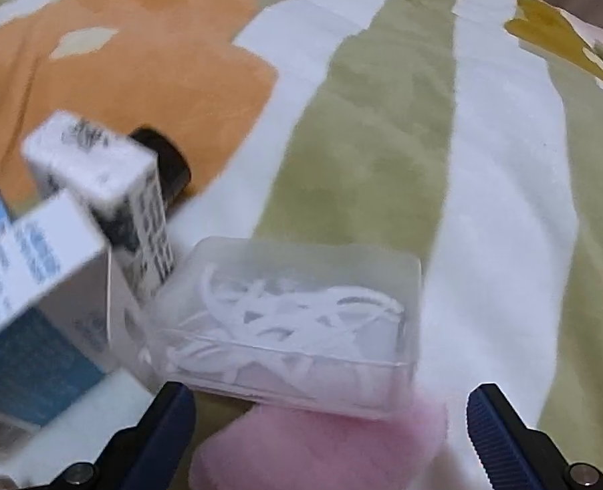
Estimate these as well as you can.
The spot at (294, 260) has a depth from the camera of 15.0 centimetres.
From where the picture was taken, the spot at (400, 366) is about 11.4 centimetres away.
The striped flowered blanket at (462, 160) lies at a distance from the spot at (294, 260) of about 9.2 centimetres.
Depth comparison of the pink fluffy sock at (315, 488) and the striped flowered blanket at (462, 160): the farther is the striped flowered blanket.
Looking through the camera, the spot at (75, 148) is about 10.7 centimetres away.
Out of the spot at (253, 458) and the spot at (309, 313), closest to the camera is the spot at (253, 458).
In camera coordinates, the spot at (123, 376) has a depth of 13.1 centimetres.
